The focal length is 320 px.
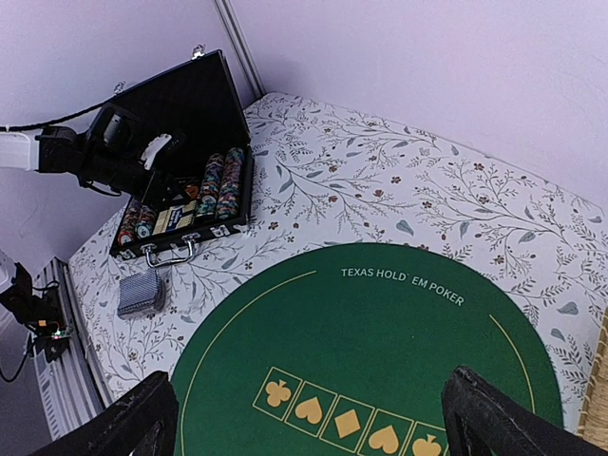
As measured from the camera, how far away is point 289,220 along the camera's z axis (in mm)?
517

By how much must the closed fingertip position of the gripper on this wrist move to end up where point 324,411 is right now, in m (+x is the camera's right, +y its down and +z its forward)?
(0.019, 0.152, 0.223)

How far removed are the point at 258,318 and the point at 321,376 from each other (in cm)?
11.8

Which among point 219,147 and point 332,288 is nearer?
point 332,288

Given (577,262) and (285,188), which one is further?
(285,188)

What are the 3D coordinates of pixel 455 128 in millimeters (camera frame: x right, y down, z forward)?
(261, -170, 506)

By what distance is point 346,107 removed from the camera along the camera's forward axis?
68.9cm

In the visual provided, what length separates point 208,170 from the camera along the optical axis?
1.958ft

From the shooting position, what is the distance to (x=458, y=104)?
466 millimetres

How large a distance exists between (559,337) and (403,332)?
0.641 feet

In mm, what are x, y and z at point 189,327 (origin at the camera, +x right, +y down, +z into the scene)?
(-170, 147, 437)

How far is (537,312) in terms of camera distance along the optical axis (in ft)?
1.02

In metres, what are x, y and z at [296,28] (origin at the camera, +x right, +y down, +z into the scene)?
(-0.019, -0.422, 0.600)

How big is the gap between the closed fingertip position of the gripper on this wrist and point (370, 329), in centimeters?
29.1

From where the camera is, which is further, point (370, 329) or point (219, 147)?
point (219, 147)

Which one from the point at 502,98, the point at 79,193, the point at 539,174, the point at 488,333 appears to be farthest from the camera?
the point at 79,193

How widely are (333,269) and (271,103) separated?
21.50 inches

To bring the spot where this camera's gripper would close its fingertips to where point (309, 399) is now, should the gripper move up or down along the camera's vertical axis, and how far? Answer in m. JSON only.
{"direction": "down", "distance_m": 0.143}

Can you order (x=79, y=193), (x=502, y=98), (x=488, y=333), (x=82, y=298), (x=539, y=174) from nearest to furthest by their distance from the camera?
(x=488, y=333), (x=502, y=98), (x=539, y=174), (x=82, y=298), (x=79, y=193)

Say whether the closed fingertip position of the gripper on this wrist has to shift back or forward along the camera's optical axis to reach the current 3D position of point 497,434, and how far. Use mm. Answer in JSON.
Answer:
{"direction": "back", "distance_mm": 32}

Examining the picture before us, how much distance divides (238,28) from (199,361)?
0.78 meters

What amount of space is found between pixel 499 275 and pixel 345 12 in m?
0.49

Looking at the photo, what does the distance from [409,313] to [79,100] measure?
771 millimetres

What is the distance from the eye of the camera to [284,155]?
63.4 cm

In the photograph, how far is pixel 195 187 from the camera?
2.014 feet

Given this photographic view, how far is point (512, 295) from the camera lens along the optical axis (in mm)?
335

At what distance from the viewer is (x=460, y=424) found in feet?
0.27
